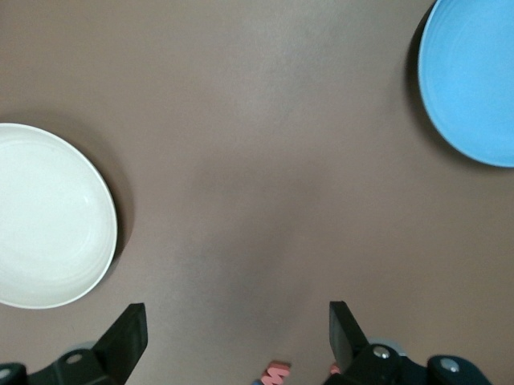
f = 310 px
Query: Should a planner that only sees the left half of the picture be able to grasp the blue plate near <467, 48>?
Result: No.
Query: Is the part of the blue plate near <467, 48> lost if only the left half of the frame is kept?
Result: Yes.
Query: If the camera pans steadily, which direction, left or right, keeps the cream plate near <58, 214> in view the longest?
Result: Left.
